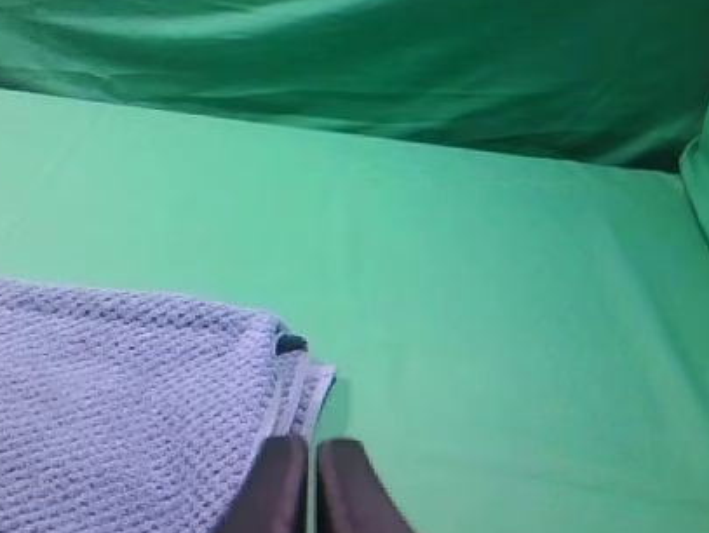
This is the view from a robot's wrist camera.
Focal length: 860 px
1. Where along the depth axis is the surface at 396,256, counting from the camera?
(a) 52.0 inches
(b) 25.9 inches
b
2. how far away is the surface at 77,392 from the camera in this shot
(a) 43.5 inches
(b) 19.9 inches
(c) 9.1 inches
b
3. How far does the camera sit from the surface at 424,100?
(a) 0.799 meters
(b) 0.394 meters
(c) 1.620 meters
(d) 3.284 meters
a
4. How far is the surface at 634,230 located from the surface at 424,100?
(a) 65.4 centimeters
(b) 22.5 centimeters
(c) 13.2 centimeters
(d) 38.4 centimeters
b
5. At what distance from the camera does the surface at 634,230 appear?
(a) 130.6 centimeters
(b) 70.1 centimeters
b
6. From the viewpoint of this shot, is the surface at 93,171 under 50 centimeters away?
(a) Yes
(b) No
b
